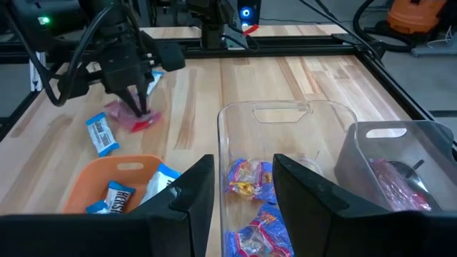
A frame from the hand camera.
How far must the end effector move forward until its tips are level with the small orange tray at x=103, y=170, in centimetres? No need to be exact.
16 centimetres
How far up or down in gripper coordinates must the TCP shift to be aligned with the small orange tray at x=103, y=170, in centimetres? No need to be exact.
10 centimetres down
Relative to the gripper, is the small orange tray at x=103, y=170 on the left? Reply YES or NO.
YES
